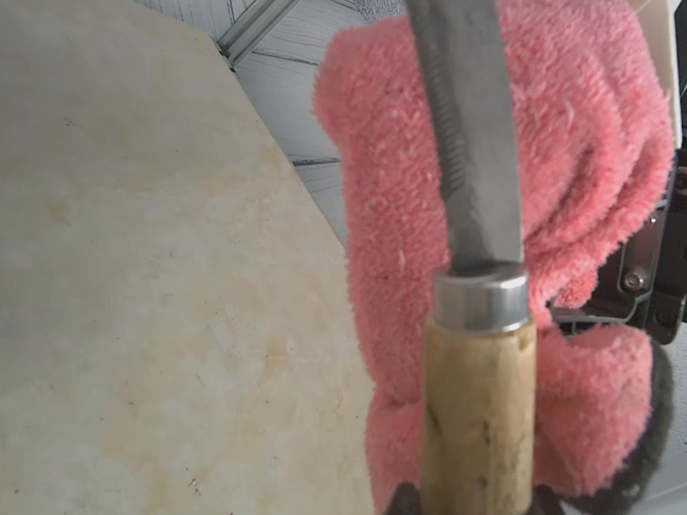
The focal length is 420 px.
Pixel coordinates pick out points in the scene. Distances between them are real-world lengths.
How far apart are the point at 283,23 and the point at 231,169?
27.8cm

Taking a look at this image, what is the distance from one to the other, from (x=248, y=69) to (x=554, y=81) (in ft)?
2.418

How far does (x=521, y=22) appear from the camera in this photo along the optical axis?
82 mm

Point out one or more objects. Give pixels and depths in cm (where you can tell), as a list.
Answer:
- pink terry rag [573, 130]: 7.9 cm
- plain-handled sickle [479, 409]

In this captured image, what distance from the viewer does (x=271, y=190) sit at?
0.622 m

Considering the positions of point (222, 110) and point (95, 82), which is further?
point (222, 110)

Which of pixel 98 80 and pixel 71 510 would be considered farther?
pixel 98 80

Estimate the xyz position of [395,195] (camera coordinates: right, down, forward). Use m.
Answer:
(0.012, -0.013, 0.094)

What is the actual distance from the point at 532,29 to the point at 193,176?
48.3 centimetres

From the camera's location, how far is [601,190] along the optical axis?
81 mm

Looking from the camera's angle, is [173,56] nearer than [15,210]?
No

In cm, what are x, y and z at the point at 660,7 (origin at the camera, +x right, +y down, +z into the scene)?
(9.5, -7.2, 10.6)

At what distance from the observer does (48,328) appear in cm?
34.0

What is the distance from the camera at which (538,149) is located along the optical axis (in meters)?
0.080

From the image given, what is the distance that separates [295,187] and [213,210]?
18.4cm

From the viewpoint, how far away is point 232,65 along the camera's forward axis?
2.445ft

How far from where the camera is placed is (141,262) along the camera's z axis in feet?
1.367

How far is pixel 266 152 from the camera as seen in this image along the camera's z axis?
0.667 metres
